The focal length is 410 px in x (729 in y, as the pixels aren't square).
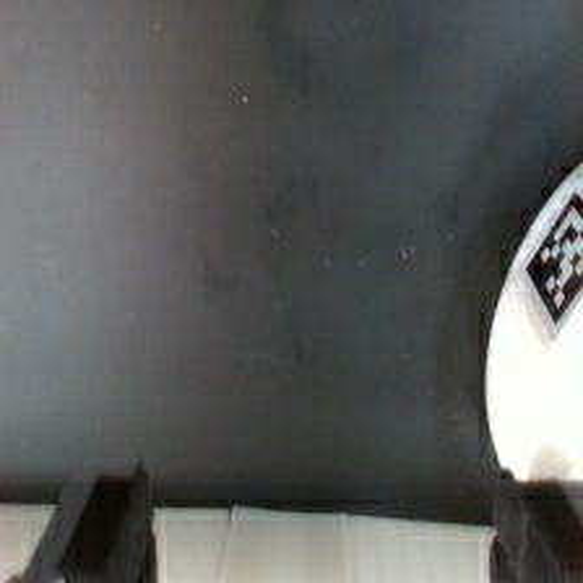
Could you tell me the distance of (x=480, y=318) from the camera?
6.11 inches

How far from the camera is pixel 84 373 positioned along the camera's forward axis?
169 mm

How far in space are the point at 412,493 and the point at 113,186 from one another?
0.140 m

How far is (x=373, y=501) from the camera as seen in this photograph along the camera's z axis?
181 mm

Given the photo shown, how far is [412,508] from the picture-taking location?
182 mm

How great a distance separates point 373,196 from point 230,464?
90mm

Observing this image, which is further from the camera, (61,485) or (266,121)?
(61,485)

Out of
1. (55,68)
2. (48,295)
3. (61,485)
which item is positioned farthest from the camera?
(61,485)

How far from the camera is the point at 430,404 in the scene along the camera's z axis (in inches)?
6.56

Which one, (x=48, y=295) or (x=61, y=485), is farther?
(x=61, y=485)

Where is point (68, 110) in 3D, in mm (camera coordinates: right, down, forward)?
(-77, -34, 140)

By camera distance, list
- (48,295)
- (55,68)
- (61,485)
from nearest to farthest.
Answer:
(55,68) → (48,295) → (61,485)

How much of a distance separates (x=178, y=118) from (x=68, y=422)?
3.68 inches

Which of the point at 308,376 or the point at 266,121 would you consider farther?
the point at 308,376

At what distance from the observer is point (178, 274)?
155 millimetres

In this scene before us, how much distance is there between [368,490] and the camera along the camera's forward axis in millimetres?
180

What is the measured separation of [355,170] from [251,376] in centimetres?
6.3

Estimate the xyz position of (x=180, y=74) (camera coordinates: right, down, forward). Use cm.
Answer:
(-3.8, -3.9, 13.6)

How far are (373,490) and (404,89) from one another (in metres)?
0.098

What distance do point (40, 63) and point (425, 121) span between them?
0.128 meters

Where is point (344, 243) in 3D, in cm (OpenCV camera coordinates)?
(1.8, -0.9, 14.9)

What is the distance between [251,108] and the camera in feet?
0.452

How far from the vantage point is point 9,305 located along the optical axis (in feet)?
0.529
